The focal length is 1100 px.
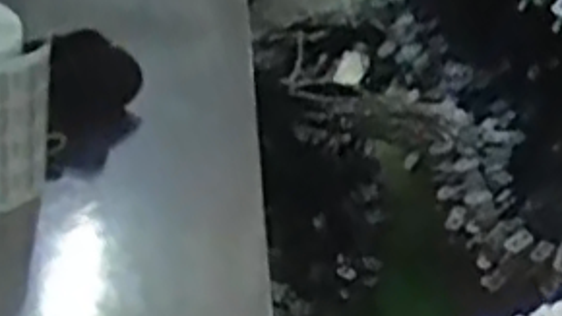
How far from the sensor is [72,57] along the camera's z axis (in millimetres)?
772

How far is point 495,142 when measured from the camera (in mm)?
1924

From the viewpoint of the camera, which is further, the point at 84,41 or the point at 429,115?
the point at 429,115

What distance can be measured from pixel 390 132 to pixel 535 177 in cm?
31.2

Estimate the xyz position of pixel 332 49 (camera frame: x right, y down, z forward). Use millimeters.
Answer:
(116, -245, 2502)

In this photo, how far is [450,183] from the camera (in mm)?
1815

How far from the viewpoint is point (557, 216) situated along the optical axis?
1623 millimetres

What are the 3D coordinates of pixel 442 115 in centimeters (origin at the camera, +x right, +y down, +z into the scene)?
(29.7, -7.8, 203.6)

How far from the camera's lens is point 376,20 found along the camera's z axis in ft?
9.181

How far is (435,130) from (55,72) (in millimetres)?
1287

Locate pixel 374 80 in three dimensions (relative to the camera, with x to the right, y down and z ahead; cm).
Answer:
(19.9, -16.4, 234.4)

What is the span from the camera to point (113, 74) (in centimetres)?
84.9

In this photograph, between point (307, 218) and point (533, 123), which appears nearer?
point (533, 123)

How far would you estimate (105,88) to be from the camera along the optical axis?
2.746 feet

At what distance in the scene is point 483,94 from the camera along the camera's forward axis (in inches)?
85.50

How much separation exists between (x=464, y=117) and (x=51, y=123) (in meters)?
1.397

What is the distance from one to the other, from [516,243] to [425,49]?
0.979 meters

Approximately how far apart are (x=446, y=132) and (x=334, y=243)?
319mm

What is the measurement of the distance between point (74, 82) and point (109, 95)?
6.8cm

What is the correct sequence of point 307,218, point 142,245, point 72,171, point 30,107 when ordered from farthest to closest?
point 307,218 > point 142,245 > point 72,171 > point 30,107

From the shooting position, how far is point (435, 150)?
187.8 centimetres

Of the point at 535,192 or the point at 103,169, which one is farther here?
the point at 535,192

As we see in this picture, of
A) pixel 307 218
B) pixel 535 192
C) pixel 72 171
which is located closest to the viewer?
pixel 72 171
